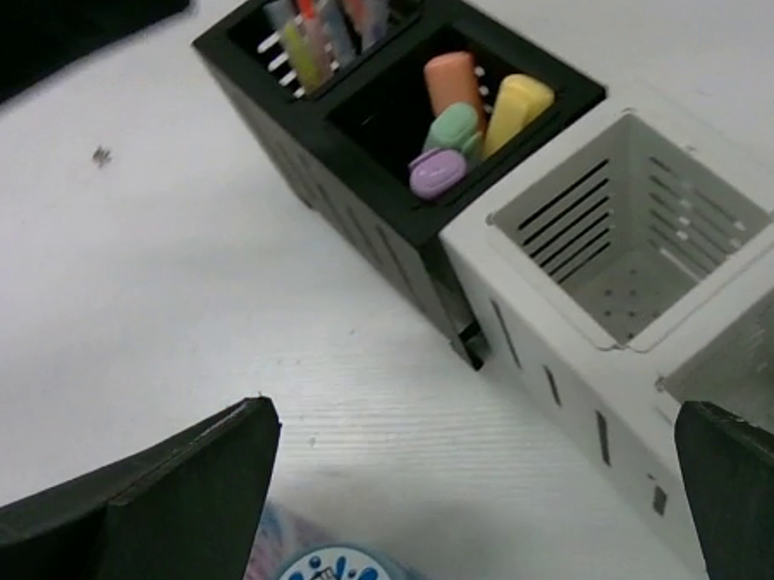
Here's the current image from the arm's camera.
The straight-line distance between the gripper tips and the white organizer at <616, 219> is 203 mm.
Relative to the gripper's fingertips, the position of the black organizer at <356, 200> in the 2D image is higher.
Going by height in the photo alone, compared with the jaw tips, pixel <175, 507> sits lower.
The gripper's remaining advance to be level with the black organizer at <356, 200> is 146 mm.
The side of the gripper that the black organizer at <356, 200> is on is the left.
